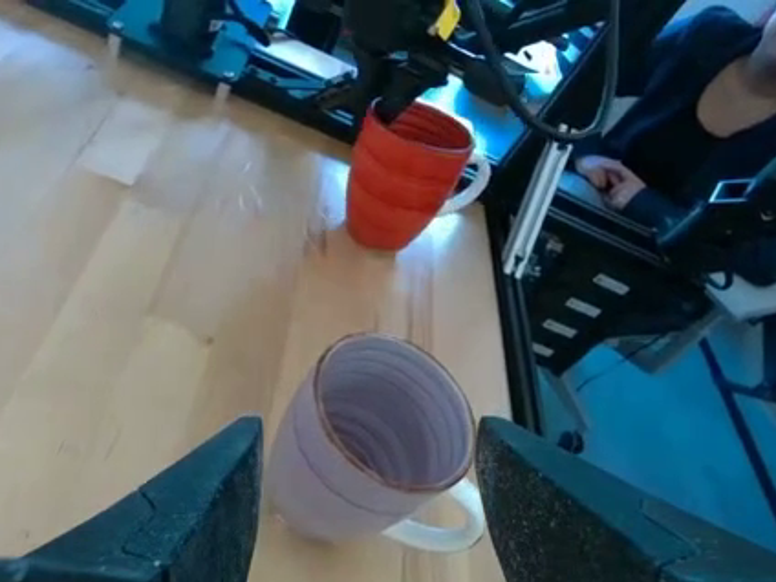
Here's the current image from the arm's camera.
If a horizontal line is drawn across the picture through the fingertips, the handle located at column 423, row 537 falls below it.
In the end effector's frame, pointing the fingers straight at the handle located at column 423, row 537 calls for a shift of 4.8cm right and 15.3cm down.
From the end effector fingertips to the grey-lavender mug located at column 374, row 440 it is 23.2cm.
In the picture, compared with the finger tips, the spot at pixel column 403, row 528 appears lower.
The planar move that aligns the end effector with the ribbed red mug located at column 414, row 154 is 6.5cm right and 3.2cm up.
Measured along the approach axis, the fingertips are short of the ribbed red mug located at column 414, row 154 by 37.3cm.
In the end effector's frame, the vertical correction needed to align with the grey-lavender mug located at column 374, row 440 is 11.5cm down.
